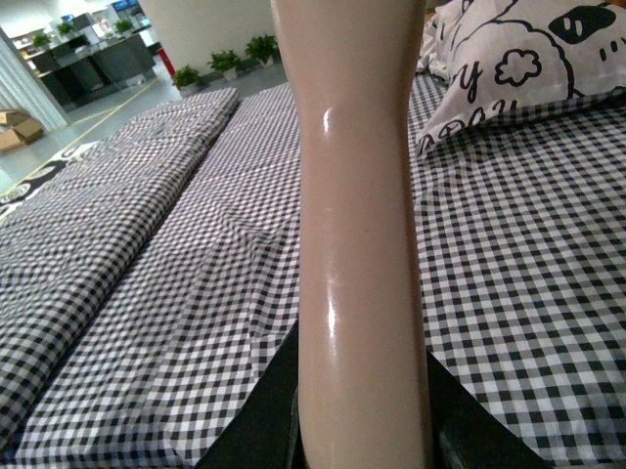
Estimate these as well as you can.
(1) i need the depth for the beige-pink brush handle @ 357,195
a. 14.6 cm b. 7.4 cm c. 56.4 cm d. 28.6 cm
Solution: b
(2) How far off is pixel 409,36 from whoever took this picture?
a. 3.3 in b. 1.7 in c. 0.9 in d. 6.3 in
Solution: a
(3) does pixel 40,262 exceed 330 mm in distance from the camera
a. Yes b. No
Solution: a
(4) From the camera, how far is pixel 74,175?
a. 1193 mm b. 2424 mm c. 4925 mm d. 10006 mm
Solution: a
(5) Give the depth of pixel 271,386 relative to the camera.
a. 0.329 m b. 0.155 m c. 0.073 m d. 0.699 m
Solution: c
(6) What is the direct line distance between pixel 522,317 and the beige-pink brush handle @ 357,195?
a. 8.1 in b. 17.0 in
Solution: b
